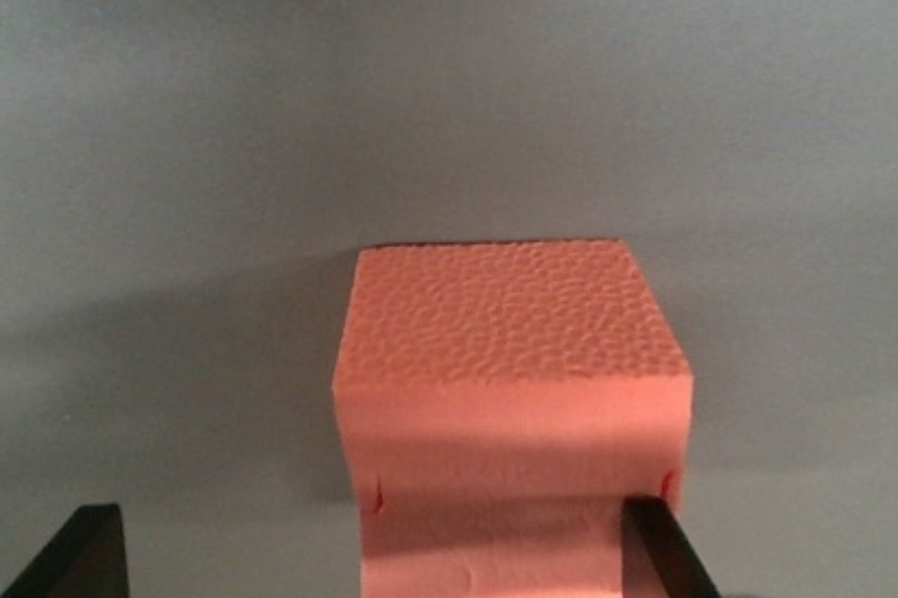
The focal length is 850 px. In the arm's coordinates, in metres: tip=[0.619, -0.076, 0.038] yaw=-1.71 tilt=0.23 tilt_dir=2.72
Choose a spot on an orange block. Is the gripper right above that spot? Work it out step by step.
Orange block: at (516, 380)
Going straight down, the gripper lands at: (375, 518)
Error right in the image ≈ 0.026 m
Error up in the image ≈ 0.035 m
Image right, in the arm's axes = (cos(yaw), sin(yaw)) = (cos(-1.71), sin(-1.71)) = (-0.139, -0.990)
Image up, in the arm's axes = (-sin(yaw), cos(yaw)) = (0.990, -0.139)
Move = error right × image right + error up × image up = 0.026 × (-0.139, -0.990) + 0.035 × (0.990, -0.139) = (0.031, -0.031) m
Target = tip + move = (0.619, -0.076) + (0.031, -0.031) = (0.650, -0.107) m
Length of the move = √(0.031² + (-0.031)²) = 0.044 m
Lined up (within 0.02 m)? 0.044 ≥ 0.02, so no
